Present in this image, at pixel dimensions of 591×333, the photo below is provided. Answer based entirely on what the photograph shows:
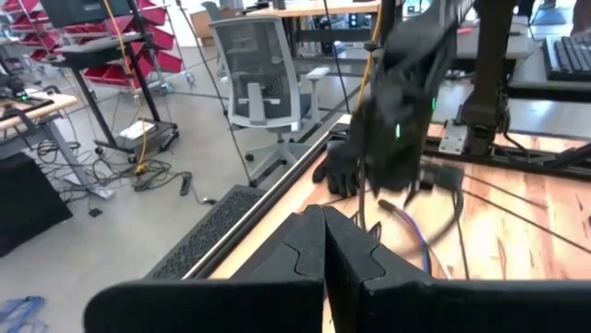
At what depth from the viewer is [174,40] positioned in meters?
4.819

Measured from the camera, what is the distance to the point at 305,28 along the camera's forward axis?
3.514 metres

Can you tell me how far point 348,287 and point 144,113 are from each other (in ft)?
14.070

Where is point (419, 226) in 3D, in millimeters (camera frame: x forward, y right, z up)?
(568, 232, -107)

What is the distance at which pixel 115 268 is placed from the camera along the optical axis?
176.8 cm

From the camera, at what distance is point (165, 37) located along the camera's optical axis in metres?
4.695

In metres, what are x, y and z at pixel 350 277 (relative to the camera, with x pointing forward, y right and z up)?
(0.068, 0.012, -0.025)

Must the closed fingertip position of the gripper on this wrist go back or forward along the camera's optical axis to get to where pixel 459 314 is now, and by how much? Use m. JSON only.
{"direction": "back", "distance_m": 0.074}

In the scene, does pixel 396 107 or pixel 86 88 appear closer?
pixel 396 107

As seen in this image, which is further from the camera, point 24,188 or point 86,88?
point 86,88

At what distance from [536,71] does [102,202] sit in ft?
9.219

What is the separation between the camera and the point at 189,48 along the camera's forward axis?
532.7 cm

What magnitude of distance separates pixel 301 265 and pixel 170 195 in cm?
250.4

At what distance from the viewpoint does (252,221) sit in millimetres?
617

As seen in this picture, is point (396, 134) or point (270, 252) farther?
point (270, 252)

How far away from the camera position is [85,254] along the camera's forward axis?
190.2cm

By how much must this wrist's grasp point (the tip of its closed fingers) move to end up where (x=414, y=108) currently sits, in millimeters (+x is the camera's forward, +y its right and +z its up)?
(241, 127, 91)

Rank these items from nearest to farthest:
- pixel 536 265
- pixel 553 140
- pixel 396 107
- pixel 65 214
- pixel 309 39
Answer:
pixel 396 107 → pixel 536 265 → pixel 553 140 → pixel 65 214 → pixel 309 39

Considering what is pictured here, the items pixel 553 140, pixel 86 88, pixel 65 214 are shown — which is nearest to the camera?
pixel 553 140

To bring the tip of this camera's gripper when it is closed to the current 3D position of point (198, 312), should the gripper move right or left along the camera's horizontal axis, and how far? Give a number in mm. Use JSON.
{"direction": "left", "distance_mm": 22}

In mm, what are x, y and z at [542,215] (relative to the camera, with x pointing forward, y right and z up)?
(549, 455, -86)

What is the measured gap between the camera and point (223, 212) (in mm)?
1109

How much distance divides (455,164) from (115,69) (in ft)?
16.239

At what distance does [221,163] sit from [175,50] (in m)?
3.357

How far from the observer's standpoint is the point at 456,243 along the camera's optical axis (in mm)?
522

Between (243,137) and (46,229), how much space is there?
1.736 meters

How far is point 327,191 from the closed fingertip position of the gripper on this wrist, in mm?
584
